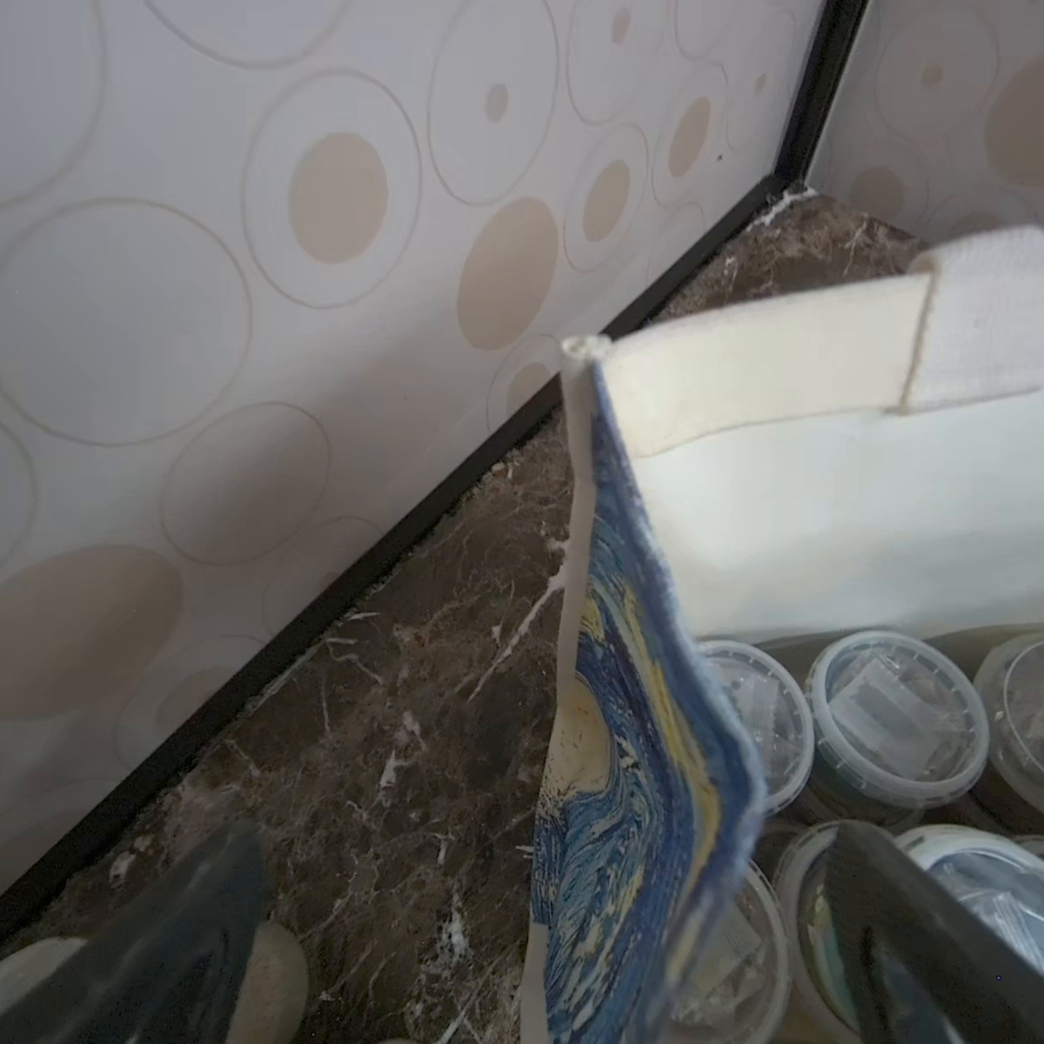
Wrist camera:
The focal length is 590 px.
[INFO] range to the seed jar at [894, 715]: 24.0 centimetres
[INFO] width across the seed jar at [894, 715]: 6.9 centimetres
